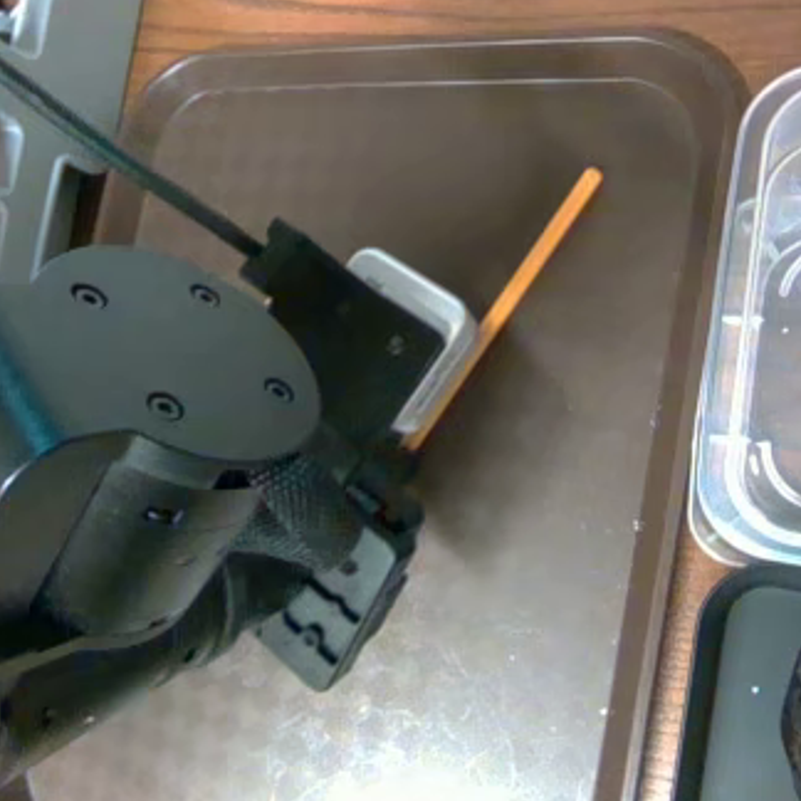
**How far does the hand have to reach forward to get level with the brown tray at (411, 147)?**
Approximately 31.2 centimeters.

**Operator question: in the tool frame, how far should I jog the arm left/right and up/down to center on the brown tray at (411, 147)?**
1.3 centimeters to the right and 3.1 centimeters up.

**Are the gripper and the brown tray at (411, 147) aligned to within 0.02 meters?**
No.

